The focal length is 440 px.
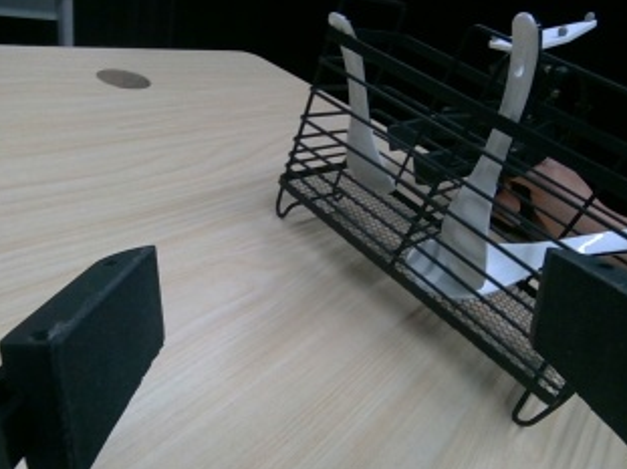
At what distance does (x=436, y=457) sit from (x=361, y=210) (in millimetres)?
172

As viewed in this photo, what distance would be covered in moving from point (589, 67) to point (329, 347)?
1.126 metres

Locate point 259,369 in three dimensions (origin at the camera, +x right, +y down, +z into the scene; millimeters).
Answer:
(-25, 63, 203)

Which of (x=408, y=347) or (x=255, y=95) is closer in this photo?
(x=408, y=347)

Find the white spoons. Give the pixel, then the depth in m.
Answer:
(476,212), 0.208 m

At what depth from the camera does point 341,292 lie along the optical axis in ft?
0.868

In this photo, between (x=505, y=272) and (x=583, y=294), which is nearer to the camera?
(x=583, y=294)

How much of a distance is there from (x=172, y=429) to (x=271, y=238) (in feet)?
0.465

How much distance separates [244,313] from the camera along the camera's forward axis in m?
0.229

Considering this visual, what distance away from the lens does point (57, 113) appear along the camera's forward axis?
13.27 inches

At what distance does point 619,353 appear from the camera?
0.075 m

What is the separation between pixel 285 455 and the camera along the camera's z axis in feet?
0.571

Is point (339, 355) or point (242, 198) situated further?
point (242, 198)

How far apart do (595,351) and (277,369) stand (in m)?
0.150

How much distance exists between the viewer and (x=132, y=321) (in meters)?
0.082

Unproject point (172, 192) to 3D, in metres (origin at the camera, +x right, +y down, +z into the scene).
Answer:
(-0.096, -0.029, 0.296)

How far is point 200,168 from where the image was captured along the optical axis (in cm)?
33.3

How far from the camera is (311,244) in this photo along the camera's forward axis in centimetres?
29.5

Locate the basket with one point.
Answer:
[446, 186]
